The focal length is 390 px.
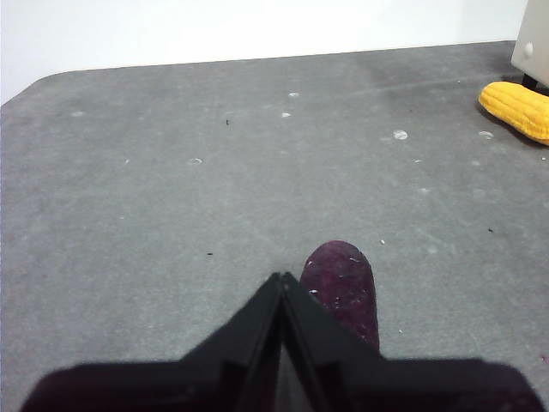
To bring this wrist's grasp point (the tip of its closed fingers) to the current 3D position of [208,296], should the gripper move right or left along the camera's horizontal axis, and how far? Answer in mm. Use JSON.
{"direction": "left", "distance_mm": 49}

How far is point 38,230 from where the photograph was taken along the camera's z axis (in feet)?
1.08

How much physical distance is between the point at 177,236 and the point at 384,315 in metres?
0.17

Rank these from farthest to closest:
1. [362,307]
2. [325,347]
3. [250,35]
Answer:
[250,35] > [362,307] > [325,347]

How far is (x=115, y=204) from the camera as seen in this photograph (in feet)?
1.16

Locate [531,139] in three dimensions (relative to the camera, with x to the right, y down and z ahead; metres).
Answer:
(0.260, -0.070, 0.407)

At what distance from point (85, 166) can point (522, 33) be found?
54.9 centimetres

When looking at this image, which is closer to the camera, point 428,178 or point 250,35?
point 428,178

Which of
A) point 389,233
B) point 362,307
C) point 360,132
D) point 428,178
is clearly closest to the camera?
point 362,307

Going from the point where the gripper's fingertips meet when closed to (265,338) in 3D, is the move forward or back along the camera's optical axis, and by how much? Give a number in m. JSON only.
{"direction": "back", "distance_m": 0.033}

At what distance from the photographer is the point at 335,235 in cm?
30.3

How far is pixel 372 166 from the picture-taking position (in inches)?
15.06

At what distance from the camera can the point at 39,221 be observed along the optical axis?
34.1 cm

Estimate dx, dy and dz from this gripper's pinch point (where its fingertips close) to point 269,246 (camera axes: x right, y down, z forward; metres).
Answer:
(-0.010, 0.001, 0.175)

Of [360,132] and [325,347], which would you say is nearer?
[325,347]

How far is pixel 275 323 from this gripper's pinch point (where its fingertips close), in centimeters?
1.8

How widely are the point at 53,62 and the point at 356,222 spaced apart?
65.9cm

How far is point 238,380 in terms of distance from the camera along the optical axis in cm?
6.7

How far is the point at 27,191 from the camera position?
38.1cm

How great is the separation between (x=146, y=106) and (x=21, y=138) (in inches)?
6.15

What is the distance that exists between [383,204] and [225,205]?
0.14m

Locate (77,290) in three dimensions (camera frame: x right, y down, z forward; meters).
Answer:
(-0.142, 0.059, 0.273)

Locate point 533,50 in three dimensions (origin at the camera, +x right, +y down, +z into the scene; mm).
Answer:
(306, -190, 474)

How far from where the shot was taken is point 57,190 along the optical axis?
0.38 meters

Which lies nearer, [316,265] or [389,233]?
[316,265]

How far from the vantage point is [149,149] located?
0.44 m

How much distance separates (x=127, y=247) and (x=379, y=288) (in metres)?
0.19
